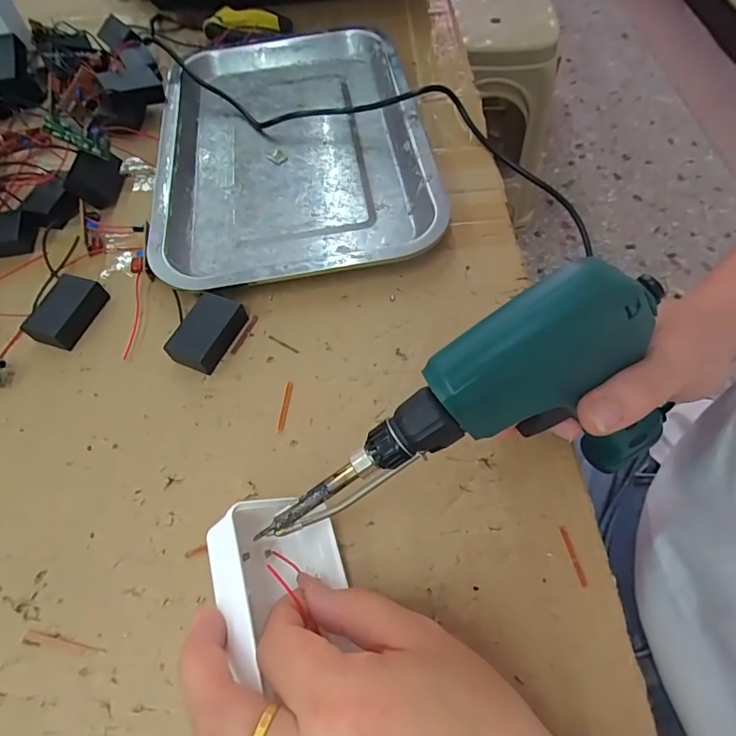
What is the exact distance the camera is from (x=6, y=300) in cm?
32.6

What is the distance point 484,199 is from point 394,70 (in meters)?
0.159

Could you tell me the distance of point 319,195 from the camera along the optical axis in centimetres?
36.4

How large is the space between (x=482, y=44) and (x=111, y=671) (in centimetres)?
123.5

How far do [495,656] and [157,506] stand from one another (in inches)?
7.30

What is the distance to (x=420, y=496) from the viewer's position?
24.8 cm

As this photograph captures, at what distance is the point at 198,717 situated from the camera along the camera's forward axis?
0.149m

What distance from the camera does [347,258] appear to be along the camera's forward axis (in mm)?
307

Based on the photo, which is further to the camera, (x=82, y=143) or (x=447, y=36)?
(x=447, y=36)

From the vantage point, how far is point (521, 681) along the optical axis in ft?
0.673

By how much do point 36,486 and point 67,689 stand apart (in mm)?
107

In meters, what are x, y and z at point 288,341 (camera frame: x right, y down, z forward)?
(-0.051, -0.017, 0.302)

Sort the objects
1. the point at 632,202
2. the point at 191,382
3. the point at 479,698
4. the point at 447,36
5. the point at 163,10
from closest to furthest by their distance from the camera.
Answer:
the point at 479,698
the point at 191,382
the point at 447,36
the point at 163,10
the point at 632,202

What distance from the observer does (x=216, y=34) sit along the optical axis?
1.618ft

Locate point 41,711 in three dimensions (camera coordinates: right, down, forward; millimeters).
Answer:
(-148, 155, 211)

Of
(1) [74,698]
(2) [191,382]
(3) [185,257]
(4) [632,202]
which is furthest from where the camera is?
(4) [632,202]

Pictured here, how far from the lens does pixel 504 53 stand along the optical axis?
1041mm

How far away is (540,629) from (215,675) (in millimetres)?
143

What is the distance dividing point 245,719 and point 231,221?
1.030 ft

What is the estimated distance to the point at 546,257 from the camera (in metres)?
1.407

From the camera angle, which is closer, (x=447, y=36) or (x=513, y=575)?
(x=513, y=575)

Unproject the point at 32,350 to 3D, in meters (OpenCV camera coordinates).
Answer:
(-0.224, -0.012, 0.311)

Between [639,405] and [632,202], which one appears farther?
[632,202]
